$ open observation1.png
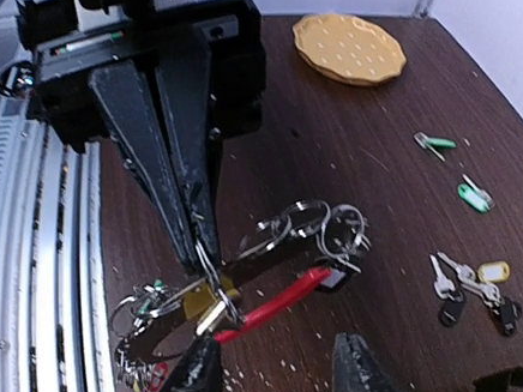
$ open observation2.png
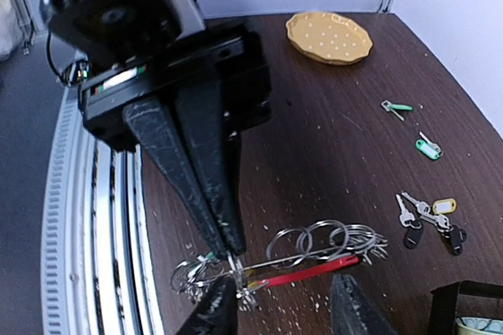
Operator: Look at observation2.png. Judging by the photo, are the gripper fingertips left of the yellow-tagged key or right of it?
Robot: Left.
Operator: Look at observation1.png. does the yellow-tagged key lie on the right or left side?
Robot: Right.
